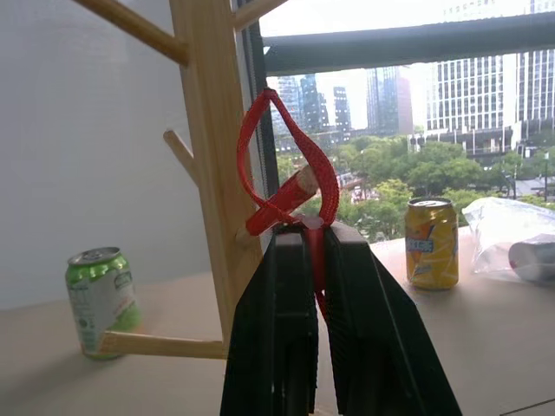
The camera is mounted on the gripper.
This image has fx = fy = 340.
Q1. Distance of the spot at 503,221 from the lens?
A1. Looks like 50.0 cm.

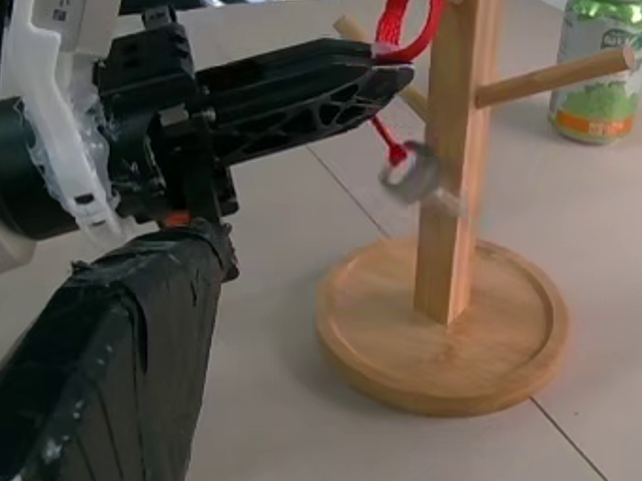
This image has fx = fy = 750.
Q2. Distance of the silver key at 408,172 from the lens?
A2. Looks like 31.7 cm.

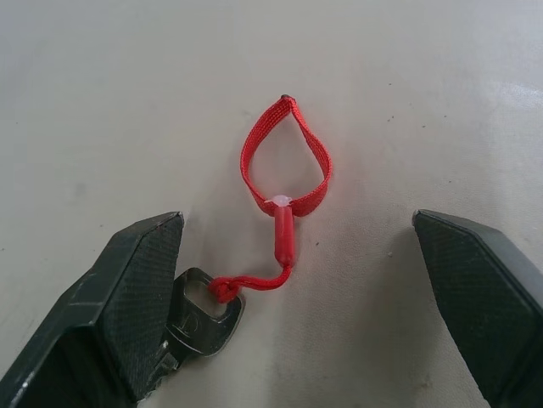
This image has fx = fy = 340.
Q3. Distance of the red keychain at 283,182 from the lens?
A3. Looks like 11.4 cm.

